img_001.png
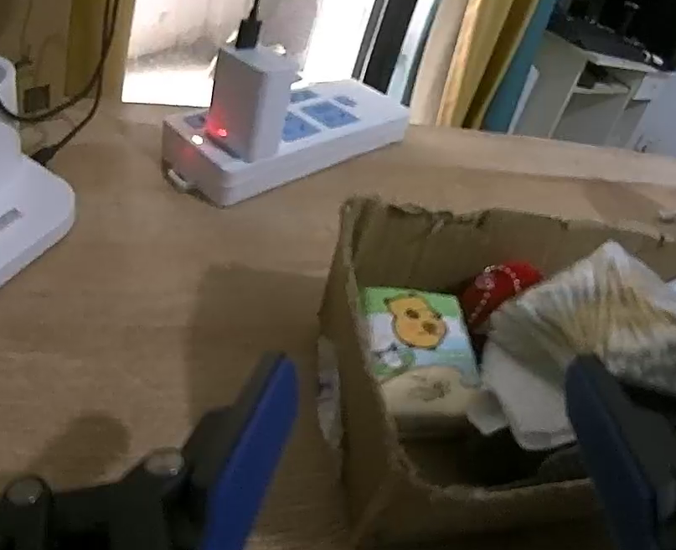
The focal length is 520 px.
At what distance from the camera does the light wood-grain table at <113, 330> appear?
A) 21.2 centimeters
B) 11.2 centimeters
A

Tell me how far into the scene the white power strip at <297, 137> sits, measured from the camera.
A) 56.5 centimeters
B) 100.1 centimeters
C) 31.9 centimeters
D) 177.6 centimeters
C

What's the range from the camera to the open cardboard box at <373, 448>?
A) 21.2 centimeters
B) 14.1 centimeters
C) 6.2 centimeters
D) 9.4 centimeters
B

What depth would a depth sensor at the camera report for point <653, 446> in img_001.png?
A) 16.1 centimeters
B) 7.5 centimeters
B

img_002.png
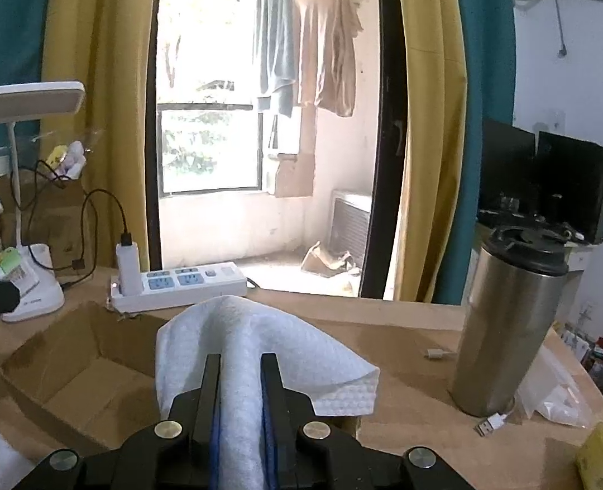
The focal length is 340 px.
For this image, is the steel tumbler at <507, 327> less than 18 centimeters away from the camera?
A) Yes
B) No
B

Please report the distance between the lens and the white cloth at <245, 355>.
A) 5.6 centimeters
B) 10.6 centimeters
B

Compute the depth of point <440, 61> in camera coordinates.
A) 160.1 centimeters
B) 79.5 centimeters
B

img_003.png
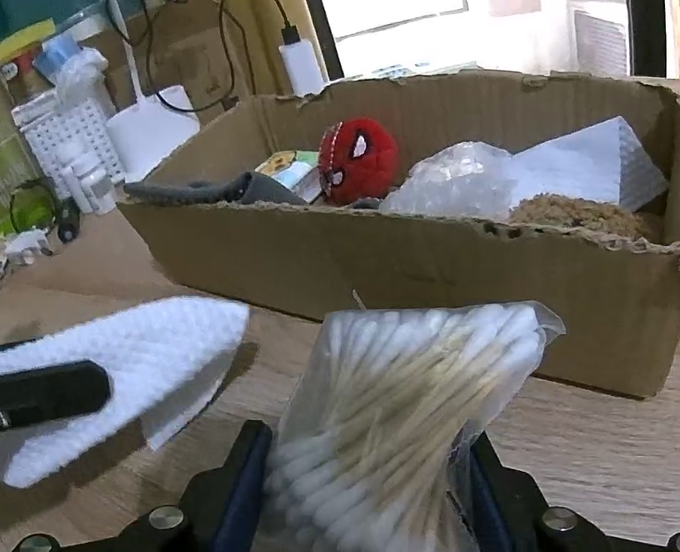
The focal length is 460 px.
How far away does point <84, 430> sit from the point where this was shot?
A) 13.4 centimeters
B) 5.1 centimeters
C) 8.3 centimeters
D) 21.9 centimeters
A

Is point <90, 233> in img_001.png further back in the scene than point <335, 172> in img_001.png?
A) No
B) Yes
A

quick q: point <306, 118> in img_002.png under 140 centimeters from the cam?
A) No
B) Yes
A

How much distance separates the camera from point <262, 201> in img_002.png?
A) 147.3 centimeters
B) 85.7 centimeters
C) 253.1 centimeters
C

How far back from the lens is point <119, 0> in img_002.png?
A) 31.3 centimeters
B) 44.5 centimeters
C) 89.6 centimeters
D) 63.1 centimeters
B

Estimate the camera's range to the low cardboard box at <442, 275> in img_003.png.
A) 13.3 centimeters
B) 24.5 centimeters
A

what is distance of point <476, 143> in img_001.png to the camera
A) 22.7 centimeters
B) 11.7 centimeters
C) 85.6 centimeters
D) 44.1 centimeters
D

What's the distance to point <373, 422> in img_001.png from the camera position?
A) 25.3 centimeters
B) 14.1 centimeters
B

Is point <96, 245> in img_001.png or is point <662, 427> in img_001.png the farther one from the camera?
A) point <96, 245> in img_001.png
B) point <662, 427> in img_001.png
A

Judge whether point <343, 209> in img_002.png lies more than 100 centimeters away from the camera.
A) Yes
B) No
A

